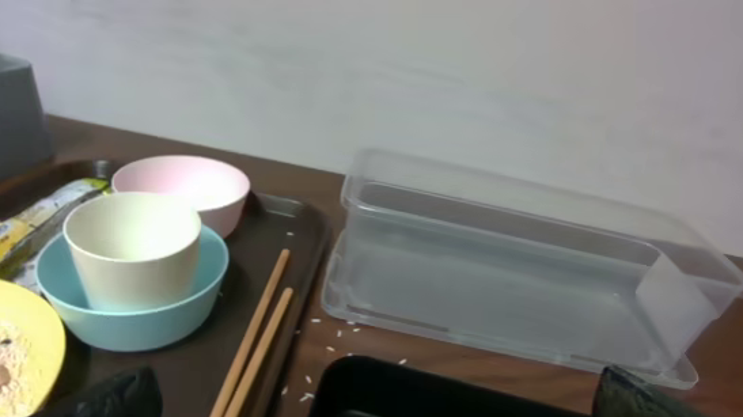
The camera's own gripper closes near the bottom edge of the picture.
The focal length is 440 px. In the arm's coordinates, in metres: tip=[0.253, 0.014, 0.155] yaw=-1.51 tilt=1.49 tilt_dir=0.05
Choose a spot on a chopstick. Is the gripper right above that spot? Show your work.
Chopstick: pixel (237, 366)
Going straight down, the gripper lands: below the picture
Gap right in the picture ≈ -0.069 m
Gap up in the picture ≈ 0.151 m
Picture right, in the arm's axes = (cos(yaw), sin(yaw)) = (cos(-1.51), sin(-1.51)) = (0.061, -0.998)
Picture up, in the arm's axes = (-sin(yaw), cos(yaw)) = (0.998, 0.061)
Move = gap right × picture right + gap up × picture up = -0.069 × (0.061, -0.998) + 0.151 × (0.998, 0.061) = (0.146, 0.078) m
Target = tip + move = (0.253, 0.014) + (0.146, 0.078) = (0.399, 0.092) m
Distance to move = √(0.146² + 0.078²) = 0.166 m
Lined up (within 0.02 m)? 0.166 ≥ 0.02, so no
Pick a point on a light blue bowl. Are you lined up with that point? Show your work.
Light blue bowl: pixel (144, 330)
Going straight down, the gripper lands: below the picture
Gap right in the picture ≈ -0.128 m
Gap up in the picture ≈ 0.151 m
Picture right, in the arm's axes = (cos(yaw), sin(yaw)) = (cos(-1.51), sin(-1.51)) = (0.061, -0.998)
Picture up, in the arm's axes = (-sin(yaw), cos(yaw)) = (0.998, 0.061)
Move = gap right × picture right + gap up × picture up = -0.128 × (0.061, -0.998) + 0.151 × (0.998, 0.061) = (0.143, 0.137) m
Target = tip + move = (0.253, 0.014) + (0.143, 0.137) = (0.396, 0.151) m
Distance to move = √(0.143² + 0.137²) = 0.198 m
Lined up (within 0.02 m)? 0.198 ≥ 0.02, so no
